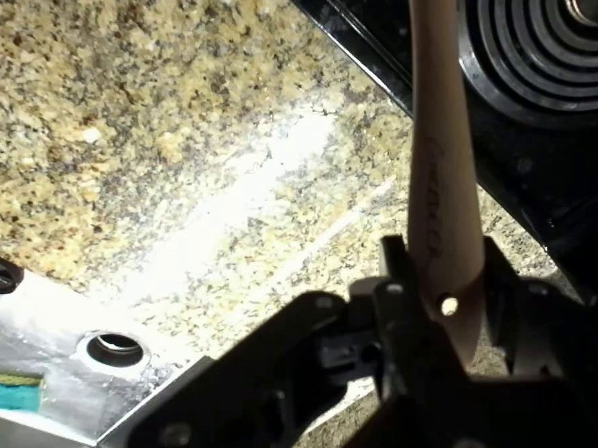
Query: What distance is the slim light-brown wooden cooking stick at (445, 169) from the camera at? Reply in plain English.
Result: As far as I can tell, the slim light-brown wooden cooking stick at (445, 169) is 5.8 in from the camera.
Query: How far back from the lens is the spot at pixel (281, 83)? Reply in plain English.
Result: The spot at pixel (281, 83) sits 16.7 in from the camera.
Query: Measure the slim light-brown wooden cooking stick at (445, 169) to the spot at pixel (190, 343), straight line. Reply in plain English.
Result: In the real scene, the slim light-brown wooden cooking stick at (445, 169) and the spot at pixel (190, 343) are separated by 20.9 in, point to point.
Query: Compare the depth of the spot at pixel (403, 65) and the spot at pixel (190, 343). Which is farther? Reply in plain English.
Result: Of the spot at pixel (403, 65) and the spot at pixel (190, 343), the more remote from the camera is the spot at pixel (190, 343).
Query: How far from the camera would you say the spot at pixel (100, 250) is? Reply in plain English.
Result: The camera is separated from the spot at pixel (100, 250) by 20.9 in.
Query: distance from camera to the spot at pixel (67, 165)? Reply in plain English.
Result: The depth at the spot at pixel (67, 165) is 18.5 in.
